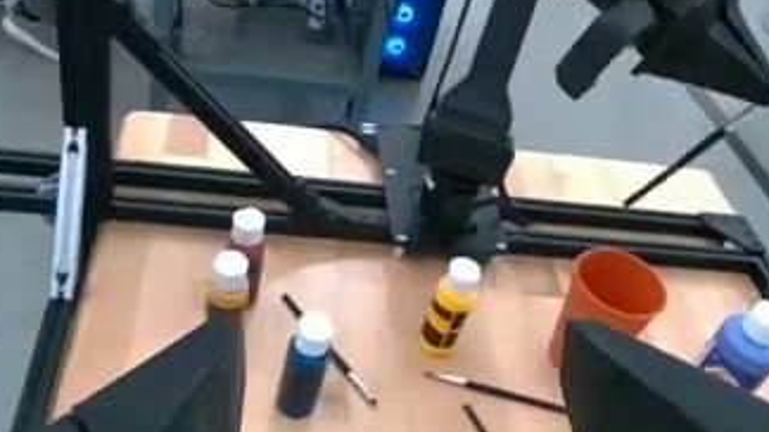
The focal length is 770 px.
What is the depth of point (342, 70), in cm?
223.6
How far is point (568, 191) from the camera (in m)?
0.93
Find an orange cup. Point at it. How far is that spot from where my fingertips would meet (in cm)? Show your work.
Where the fingertips would meet: pixel (415, 351), depth: about 10.9 cm
Orange cup: pixel (615, 295), depth: about 70.3 cm
Ahead = object depth - fingertip depth = 70.3 - 10.9 = 59.4 cm
Right of the fingertips: about 24.1 cm
Down from the fingertips: about 5.0 cm
Total distance = sqrt(ahead^2 + right^2 + down^2) = sqrt(59.4^2 + 24.1^2 + 5.0^2) = 64.3 cm
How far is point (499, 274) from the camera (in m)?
0.81
